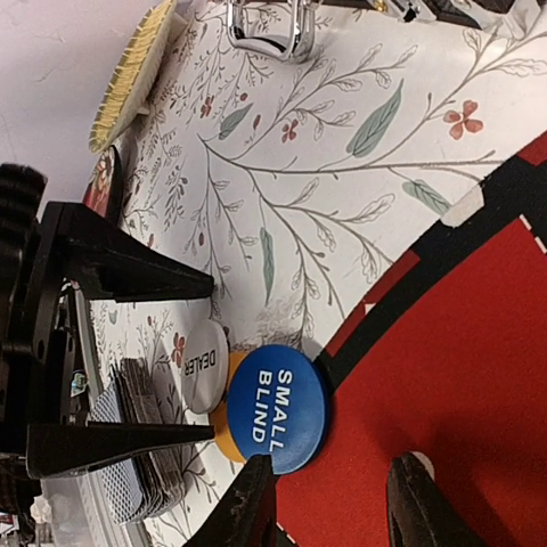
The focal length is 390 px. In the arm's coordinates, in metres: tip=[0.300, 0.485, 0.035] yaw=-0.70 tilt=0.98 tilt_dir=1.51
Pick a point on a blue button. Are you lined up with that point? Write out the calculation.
Blue button: at (275, 406)
Going straight down, the gripper lands at: (378, 457)
Offset right in the picture ≈ -0.038 m
Offset up in the picture ≈ 0.015 m
Picture right, in the arm's axes = (cos(yaw), sin(yaw)) = (cos(-0.70), sin(-0.70)) = (0.765, -0.644)
Picture up, in the arm's axes = (-sin(yaw), cos(yaw)) = (0.644, 0.765)
Move = offset right × picture right + offset up × picture up = -0.038 × (0.765, -0.644) + 0.015 × (0.644, 0.765) = (-0.019, 0.036) m
Goal = tip + move = (0.300, 0.485) + (-0.019, 0.036) = (0.281, 0.521) m
Distance to move = √((-0.019)² + 0.036²) = 0.041 m
Lined up (within 0.02 m)? 0.041 ≥ 0.02, so no
